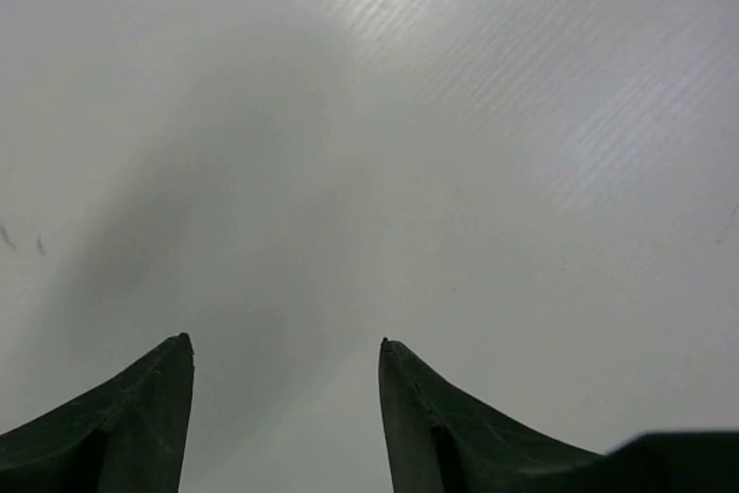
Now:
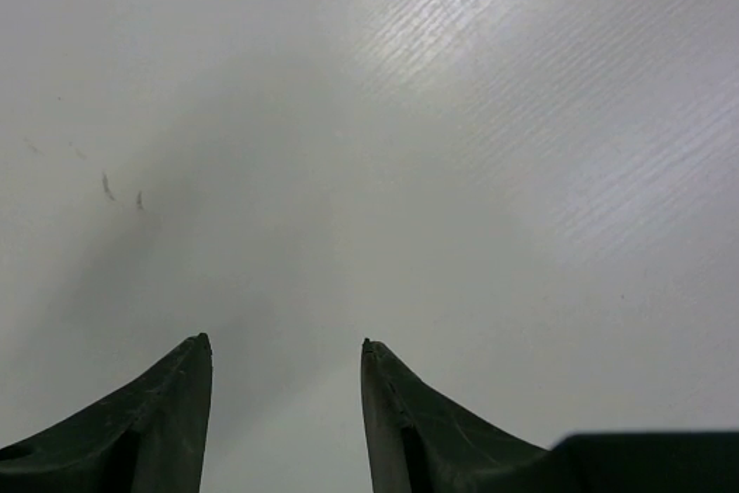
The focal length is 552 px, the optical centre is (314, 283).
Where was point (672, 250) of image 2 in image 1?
[573, 224]
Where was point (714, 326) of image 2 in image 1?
[629, 293]
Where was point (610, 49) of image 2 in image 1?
[473, 34]
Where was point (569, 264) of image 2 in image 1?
[472, 252]
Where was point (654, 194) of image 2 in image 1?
[544, 171]
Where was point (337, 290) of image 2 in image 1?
[247, 306]
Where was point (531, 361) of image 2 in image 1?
[452, 350]
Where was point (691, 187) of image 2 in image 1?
[582, 159]
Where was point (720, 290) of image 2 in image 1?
[628, 256]
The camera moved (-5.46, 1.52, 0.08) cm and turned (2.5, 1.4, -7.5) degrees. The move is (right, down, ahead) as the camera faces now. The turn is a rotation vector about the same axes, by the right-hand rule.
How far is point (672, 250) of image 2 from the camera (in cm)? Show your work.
Same point in image 1: (573, 224)
Lens distortion: small
Corrected for the turn = (573, 224) rotated by (-2.5, -1.4, 7.5) degrees = (560, 282)
Shift in x = 560 − 672 = -112 px
Pixels from centre = 560 − 314 = 246 px
Depth = (focal length × move right − pixels from centre × move ahead) ÷ shift = (552 × (-5.46) − 246 × 0.08) ÷ (-112) = (-3013.92 − 19.68) ÷ (-112) = -3033.6 ÷ (-112) = 27.1 cm
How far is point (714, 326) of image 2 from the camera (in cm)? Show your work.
Same point in image 1: (629, 293)
Lens distortion: small
Corrected for the turn = (629, 293) rotated by (-2.5, -1.4, 7.5) degrees = (607, 357)
Shift in x = 607 − 714 = -107 px
Pixels from centre = 607 − 314 = 293 px
Depth = (focal length × move right − pixels from centre × move ahead) ÷ shift = (552 × (-5.46) − 293 × 0.08) ÷ (-107) = (-3013.92 − 23.44) ÷ (-107) = -3037.36 ÷ (-107) = 28.4 cm
